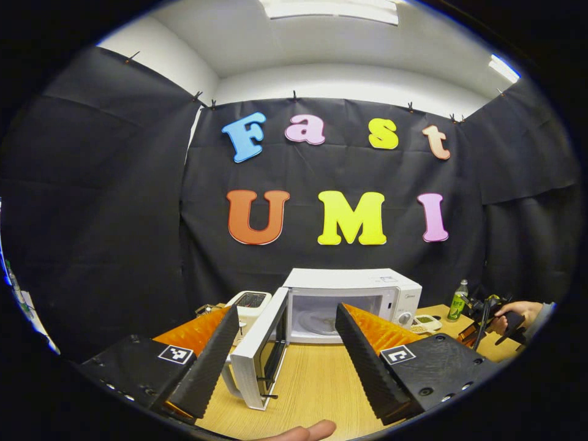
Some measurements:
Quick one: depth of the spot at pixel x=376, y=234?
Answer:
~87.9 cm
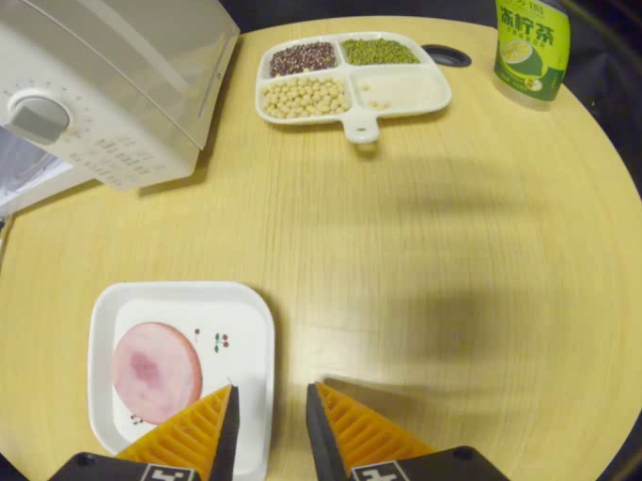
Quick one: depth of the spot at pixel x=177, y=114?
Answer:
~17.6 cm
